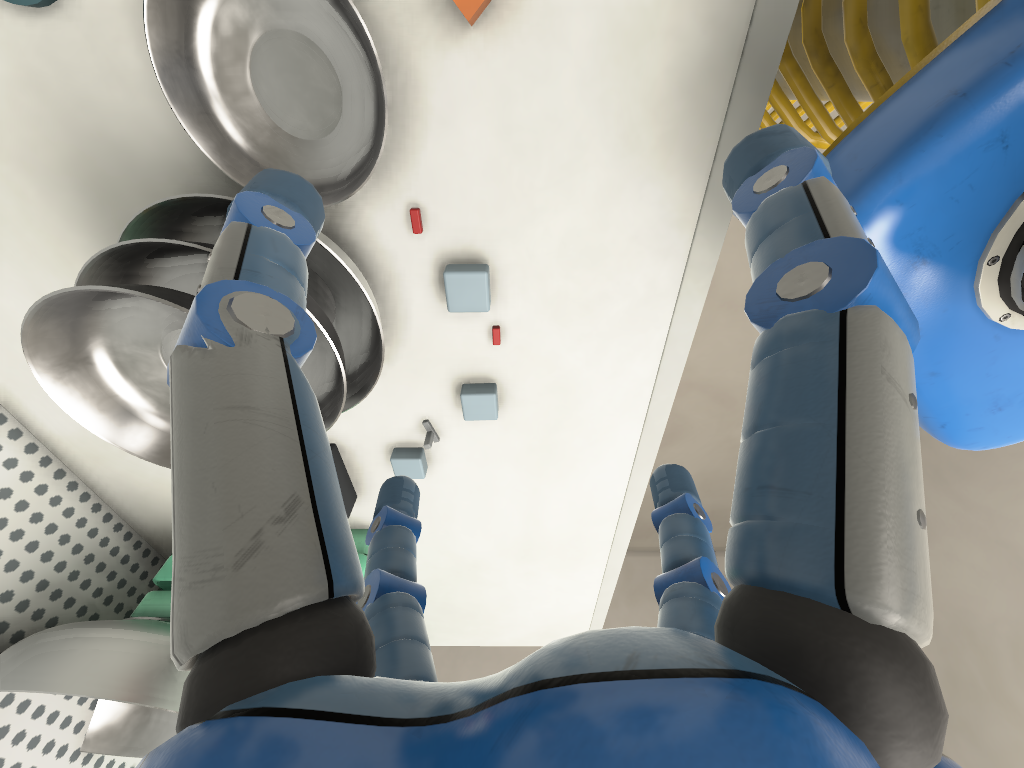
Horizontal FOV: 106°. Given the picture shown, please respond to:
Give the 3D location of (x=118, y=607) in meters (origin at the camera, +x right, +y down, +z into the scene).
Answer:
(-0.759, 0.431, 0.741)

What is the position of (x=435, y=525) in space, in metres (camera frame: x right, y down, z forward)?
(-0.151, 0.279, 0.757)

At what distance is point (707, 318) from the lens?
55.94 inches

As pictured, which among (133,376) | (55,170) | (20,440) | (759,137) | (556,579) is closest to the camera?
(759,137)

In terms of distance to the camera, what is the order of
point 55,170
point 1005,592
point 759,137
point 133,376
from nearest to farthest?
point 759,137
point 133,376
point 55,170
point 1005,592

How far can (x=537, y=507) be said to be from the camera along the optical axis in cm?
71.9

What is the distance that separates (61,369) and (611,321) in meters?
0.519

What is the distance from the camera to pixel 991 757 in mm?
1177

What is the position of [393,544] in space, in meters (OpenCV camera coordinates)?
(-0.043, 0.058, 0.140)

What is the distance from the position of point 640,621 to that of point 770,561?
247.5cm

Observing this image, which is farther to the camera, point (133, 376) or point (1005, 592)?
point (1005, 592)

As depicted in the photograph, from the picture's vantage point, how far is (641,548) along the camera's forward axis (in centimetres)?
237.1

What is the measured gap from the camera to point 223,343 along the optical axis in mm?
56

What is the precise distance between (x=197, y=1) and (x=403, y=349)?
1.127 ft

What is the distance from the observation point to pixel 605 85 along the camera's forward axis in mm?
343

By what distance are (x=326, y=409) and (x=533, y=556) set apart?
1.934 feet

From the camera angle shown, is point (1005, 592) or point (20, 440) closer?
point (20, 440)

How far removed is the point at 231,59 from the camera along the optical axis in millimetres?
325

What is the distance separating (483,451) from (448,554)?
1.088 feet

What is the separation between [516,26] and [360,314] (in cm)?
31.5

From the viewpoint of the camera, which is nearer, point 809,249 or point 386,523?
point 809,249

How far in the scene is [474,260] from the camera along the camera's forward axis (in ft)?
1.439

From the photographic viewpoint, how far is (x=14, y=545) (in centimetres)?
58.8
